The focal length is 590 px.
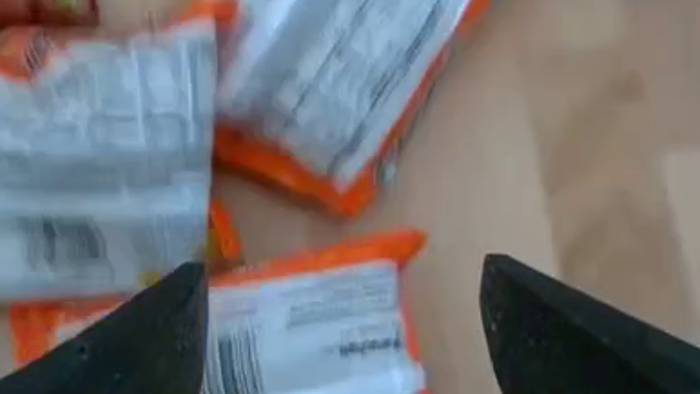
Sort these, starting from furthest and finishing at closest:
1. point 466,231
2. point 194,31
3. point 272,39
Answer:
point 466,231
point 272,39
point 194,31

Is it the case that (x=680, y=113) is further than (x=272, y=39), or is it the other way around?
(x=680, y=113)

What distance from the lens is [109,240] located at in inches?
7.59

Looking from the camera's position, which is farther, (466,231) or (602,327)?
(466,231)

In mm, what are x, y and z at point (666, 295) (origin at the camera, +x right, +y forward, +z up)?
(121, 240, -38)

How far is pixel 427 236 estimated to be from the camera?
0.238 meters

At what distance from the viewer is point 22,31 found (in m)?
0.212

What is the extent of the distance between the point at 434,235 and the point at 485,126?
2.01 inches

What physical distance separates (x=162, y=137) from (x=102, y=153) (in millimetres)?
19

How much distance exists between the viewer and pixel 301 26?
0.216 m

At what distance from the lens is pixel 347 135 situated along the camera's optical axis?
0.209 meters

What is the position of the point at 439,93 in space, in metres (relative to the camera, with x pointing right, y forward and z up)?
(0.037, 0.252, 0.044)

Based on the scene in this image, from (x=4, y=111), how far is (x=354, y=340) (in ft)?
0.460

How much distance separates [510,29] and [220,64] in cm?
13.0

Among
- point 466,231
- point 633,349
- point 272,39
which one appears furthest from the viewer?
point 466,231

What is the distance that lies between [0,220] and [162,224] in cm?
5.2

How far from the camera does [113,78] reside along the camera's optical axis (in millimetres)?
187

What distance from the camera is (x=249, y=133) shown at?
21.1 centimetres

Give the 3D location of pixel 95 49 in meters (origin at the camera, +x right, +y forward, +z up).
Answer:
(-0.087, 0.192, 0.050)

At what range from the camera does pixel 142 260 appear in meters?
0.199

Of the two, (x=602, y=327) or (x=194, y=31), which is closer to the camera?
(x=602, y=327)

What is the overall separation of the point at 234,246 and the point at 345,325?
0.051 m

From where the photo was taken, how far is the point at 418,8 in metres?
0.224
